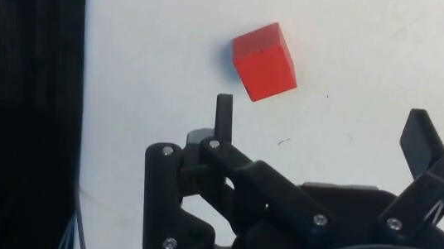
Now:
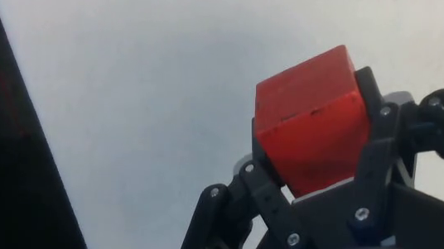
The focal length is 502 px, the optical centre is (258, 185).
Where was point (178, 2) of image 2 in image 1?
[244, 1]
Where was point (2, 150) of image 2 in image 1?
out of view
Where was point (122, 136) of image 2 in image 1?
[155, 94]
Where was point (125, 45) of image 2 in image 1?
[189, 22]
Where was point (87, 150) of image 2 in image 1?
[119, 100]
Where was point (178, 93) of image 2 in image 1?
[216, 69]
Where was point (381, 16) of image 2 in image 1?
[382, 47]
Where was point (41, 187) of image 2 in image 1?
out of view
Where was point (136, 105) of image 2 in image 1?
[178, 71]
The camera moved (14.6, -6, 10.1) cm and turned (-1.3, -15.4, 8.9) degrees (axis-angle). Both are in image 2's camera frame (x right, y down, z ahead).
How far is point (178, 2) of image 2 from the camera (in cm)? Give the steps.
Same point in image 1: (244, 1)
Lens distortion: small
Without the rotation = (244, 1) rotated by (1.3, 15.4, -8.9) degrees = (351, -22)
Disparity in x = 351 − 178 = 173 px
Pixels from centre = 351 − 258 = 93 px
Depth = (focal length × move right − pixels from centre × move ahead) ÷ disparity = (502 × 14.6 − 93 × 10.1) ÷ 173 = (7329.2 − 939.3) ÷ 173 = 6389.9 ÷ 173 = 36.9 cm
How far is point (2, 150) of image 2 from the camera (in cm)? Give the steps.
Same point in image 1: out of view, so can't triangulate
Estimated depth ≈ 108.0 cm
